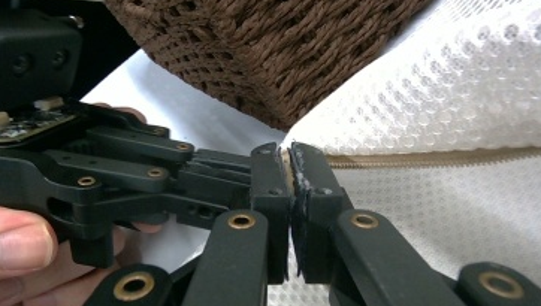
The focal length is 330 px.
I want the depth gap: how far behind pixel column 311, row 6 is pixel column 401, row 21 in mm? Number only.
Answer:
31
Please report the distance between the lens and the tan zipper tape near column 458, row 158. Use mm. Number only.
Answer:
104
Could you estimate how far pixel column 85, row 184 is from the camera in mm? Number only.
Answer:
103
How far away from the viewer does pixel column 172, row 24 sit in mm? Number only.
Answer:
183
